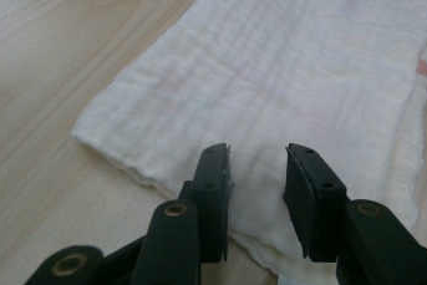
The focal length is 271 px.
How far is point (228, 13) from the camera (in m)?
0.160
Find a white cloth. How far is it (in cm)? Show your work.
Location: (292, 81)
Edges: (183, 16), (417, 175)
Size in the image = sqrt((417 - 183)^2 + (175 - 16)^2) = 283 px
Actual size ≈ 15.2 cm
Distance = focal length * actual size / size in the image = 271 * 15.2 / 283 = 14.6 cm
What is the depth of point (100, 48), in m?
0.135
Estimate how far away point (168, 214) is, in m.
0.066
